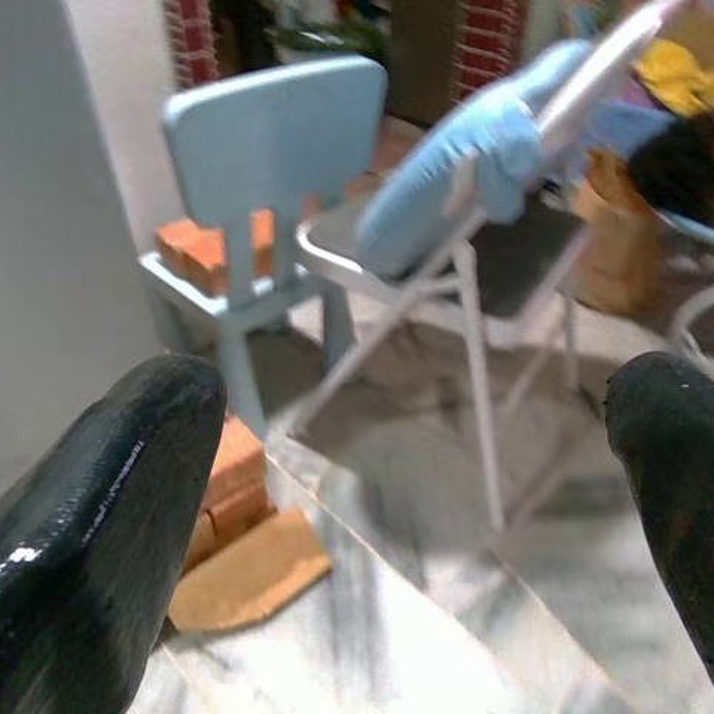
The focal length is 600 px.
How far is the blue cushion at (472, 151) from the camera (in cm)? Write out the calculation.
True size ≈ 12.6 cm
Edge pixels: (442, 121), (524, 203)
Size in the image = sqrt((524 - 442)^2 + (203 - 121)^2) = 116 px
Distance from the camera = focal length * true size / size in the image = 600 * 12.6 / 116 = 65.2 cm
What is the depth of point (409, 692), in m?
0.790
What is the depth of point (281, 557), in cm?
89.4
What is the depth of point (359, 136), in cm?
96.0
